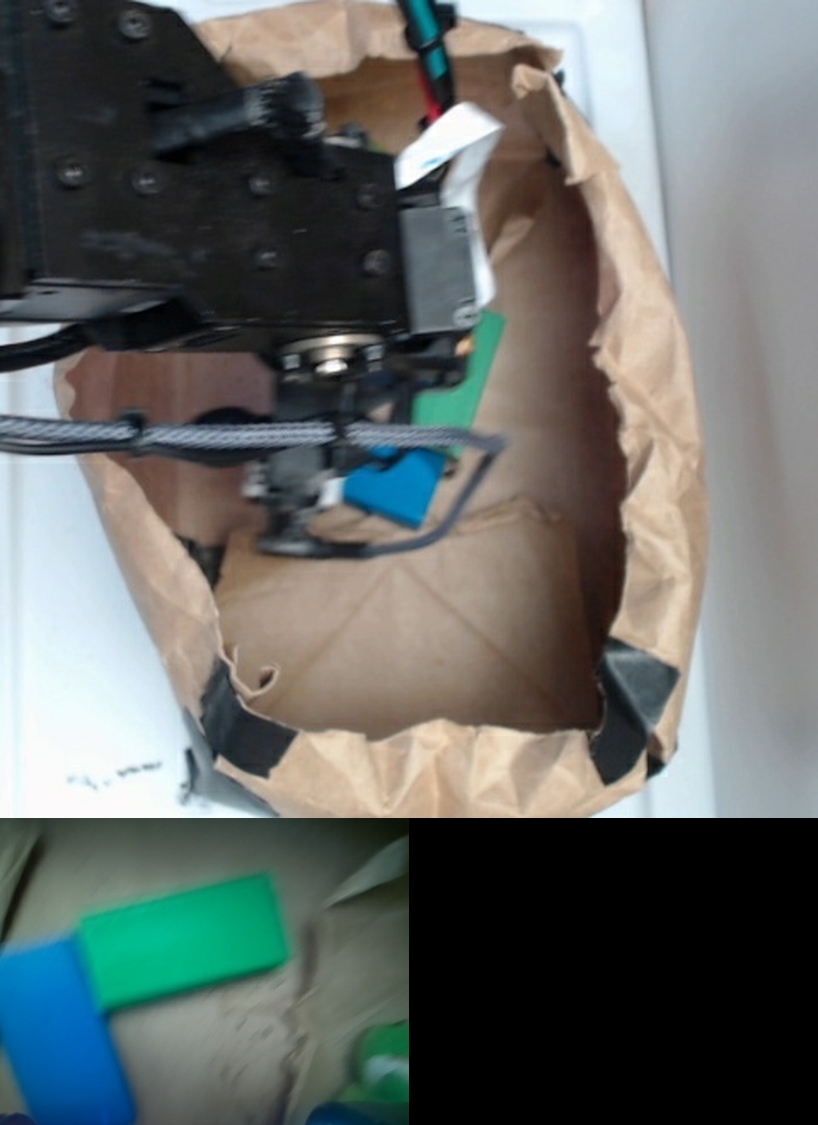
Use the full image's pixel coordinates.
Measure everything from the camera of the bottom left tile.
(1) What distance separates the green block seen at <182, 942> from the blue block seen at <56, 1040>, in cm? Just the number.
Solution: 4.5
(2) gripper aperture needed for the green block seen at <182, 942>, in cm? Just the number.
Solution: 2.8
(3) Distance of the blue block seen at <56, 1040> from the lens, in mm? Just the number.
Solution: 95
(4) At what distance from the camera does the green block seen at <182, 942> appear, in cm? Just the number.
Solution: 9.8
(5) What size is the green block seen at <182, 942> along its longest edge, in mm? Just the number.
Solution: 60
